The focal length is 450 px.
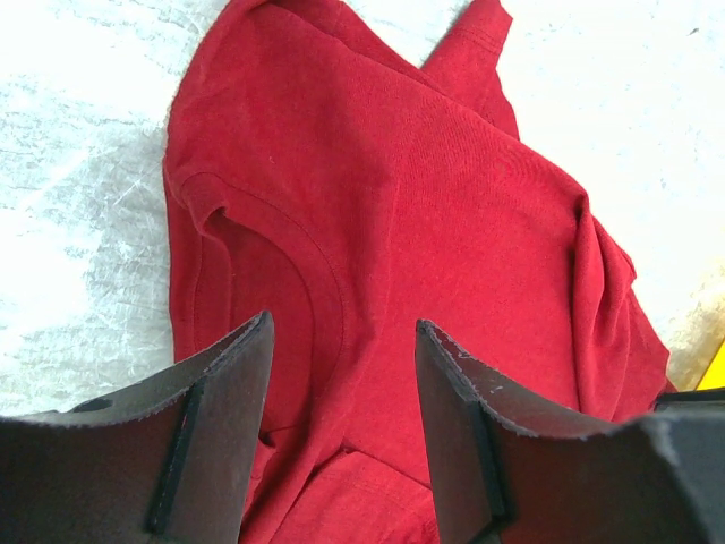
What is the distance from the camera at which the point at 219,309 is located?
241mm

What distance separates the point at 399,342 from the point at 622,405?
29.8cm

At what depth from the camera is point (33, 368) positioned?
0.22 meters

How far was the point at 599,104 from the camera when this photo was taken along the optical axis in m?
0.35

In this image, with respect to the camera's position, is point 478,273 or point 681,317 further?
point 681,317

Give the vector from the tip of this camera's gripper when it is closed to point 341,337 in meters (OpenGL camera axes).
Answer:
(-0.006, -0.022, -0.132)

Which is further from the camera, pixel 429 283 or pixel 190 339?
pixel 429 283

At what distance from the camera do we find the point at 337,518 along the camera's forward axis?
325mm

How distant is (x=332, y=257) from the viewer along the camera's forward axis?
272 millimetres

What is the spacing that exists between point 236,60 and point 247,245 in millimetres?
95

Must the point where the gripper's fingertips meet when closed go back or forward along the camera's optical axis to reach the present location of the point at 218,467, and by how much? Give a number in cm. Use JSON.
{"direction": "back", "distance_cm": 5.5}

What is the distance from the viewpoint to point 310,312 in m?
0.28

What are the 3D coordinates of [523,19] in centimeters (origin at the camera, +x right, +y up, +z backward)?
(11.0, 17.3, -29.7)

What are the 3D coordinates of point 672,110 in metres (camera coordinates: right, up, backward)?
(0.282, 0.149, -0.397)

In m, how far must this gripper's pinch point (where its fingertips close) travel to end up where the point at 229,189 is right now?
0.12

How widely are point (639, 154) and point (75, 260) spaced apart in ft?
1.45

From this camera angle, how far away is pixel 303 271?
0.886ft

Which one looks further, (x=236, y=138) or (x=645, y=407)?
(x=645, y=407)

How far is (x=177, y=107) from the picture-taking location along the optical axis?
201 mm

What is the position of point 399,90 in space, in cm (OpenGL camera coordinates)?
(2.1, 10.3, -24.7)

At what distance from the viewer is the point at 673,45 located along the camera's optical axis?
37.3 cm

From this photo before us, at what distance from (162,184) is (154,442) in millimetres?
187

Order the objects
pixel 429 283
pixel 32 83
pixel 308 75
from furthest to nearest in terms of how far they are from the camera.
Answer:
pixel 429 283
pixel 308 75
pixel 32 83

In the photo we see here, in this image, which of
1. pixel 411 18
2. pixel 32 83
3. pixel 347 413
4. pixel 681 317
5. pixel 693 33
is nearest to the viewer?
pixel 32 83

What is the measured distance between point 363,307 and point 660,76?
337 millimetres

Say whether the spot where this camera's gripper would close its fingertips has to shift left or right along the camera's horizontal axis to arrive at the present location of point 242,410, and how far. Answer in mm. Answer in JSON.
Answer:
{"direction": "left", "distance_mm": 24}

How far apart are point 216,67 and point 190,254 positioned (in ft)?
0.30
